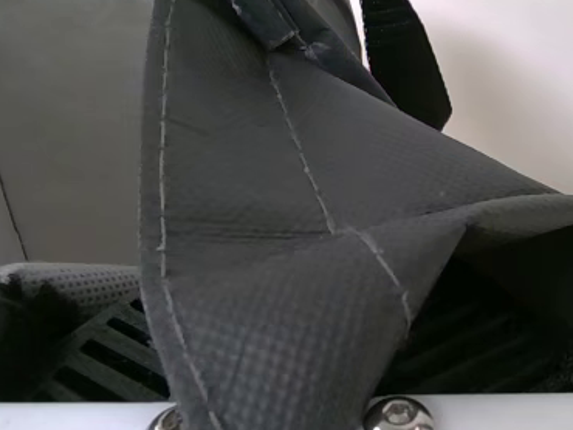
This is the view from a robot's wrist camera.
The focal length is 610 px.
Is the spot at pixel column 545, row 6 further away from the camera than the spot at pixel column 477, row 14? Format: JSON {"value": false}
What is the distance between the camera and the spot at pixel column 548, row 147? (in inches) Round it. Format: JSON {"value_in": 14}
What distance separates the spot at pixel column 448, row 31 from the camera? (in inches) Round it. Format: JSON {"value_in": 16}
I'd like the distance from the camera to the spot at pixel column 497, row 79. (in inches) Round it. Format: JSON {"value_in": 15}
Given 9 inches, is the spot at pixel column 552, row 11 nearer the camera than that? Format: JSON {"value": false}
Please report the distance between the lens and the spot at pixel column 562, row 82. (in inches) Round it. Format: JSON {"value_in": 13}
